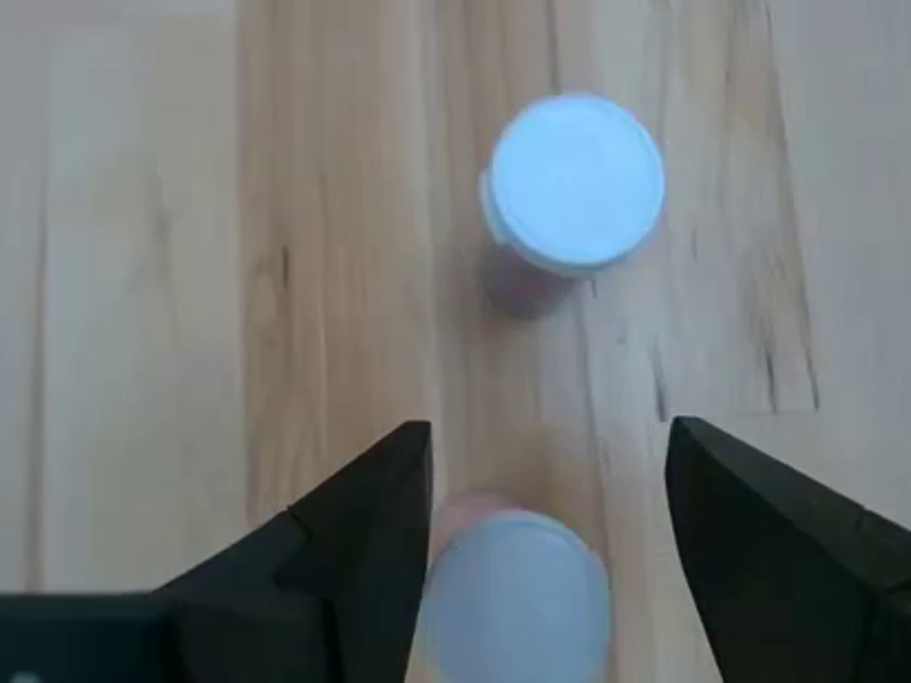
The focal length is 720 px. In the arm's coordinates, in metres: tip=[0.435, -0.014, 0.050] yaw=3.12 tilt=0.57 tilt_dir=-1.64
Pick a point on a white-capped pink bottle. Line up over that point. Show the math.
White-capped pink bottle: at (516, 604)
Spot straight below the gripper: (523, 461)
Offset right in the picture ≈ -0.007 m
Offset up in the picture ≈ -0.021 m
Picture right, in the arm's axes = (cos(yaw), sin(yaw)) = (cos(3.12), sin(3.12)) = (-1.000, 0.022)
Picture up, in the arm's axes = (-sin(yaw), cos(yaw)) = (-0.022, -1.000)
Move = offset right × picture right + offset up × picture up = -0.007 × (-1.000, 0.022) + (-0.021) × (-0.022, -1.000) = (0.007, 0.021) m
Goal = tip + move = (0.435, -0.014) + (0.007, 0.021) = (0.442, 0.007) m
Length of the move = √(0.007² + 0.021²) = 0.022 m
Lined up already (within 0.02 m)? 0.022 ≥ 0.02, so no
